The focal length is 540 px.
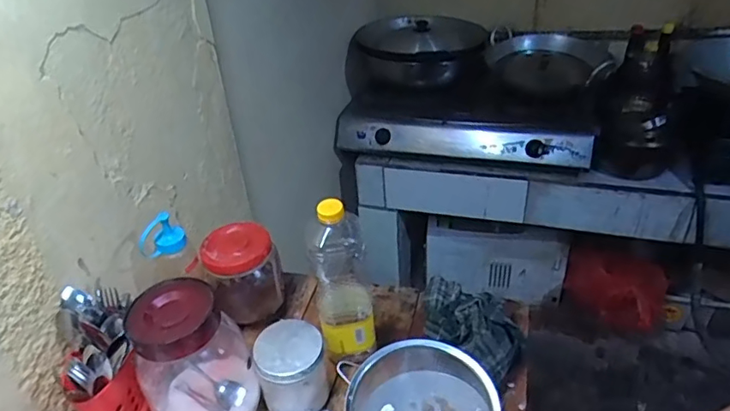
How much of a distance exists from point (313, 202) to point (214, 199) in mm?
603

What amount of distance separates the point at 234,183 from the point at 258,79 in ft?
1.673

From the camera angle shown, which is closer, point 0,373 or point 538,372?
point 0,373

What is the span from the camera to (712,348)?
5.500 feet

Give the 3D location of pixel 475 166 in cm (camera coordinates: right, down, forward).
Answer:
(31.3, -11.1, 152.6)

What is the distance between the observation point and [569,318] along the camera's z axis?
1861mm

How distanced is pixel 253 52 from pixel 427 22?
543mm

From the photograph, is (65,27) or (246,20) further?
(246,20)

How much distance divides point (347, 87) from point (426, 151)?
0.326 meters

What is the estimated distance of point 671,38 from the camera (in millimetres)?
1659

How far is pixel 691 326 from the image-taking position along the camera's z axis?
5.637 ft

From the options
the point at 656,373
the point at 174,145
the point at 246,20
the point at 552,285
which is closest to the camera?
the point at 174,145

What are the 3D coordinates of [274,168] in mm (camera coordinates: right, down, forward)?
(-271, -112, 1612)

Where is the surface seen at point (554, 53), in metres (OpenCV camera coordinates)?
(0.572, -0.459, 1.621)

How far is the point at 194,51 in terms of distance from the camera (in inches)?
35.94

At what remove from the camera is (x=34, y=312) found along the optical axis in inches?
26.21

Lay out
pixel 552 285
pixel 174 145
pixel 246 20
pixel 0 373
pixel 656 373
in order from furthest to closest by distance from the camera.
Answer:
pixel 552 285, pixel 656 373, pixel 246 20, pixel 174 145, pixel 0 373

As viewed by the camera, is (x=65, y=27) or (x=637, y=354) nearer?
(x=65, y=27)

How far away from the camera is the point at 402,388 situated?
685 millimetres

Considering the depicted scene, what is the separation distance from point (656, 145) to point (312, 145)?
936mm

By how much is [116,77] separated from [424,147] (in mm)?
951

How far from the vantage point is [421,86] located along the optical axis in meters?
1.573

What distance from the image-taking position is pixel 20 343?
0.651 metres
